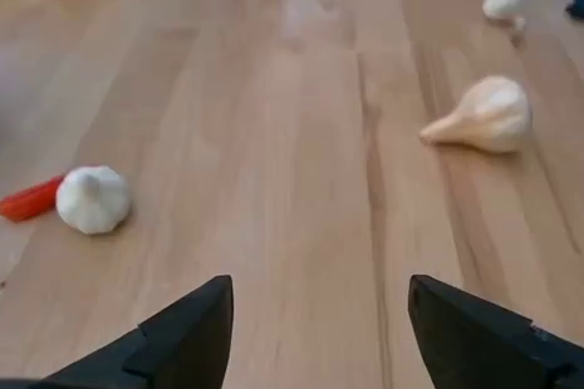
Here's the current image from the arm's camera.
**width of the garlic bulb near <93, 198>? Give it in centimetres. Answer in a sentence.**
The real width of the garlic bulb near <93, 198> is roughly 3.6cm.

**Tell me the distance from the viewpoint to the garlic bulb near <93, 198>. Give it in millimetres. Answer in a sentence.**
Relative to the camera, the garlic bulb near <93, 198> sits at a depth of 208mm.

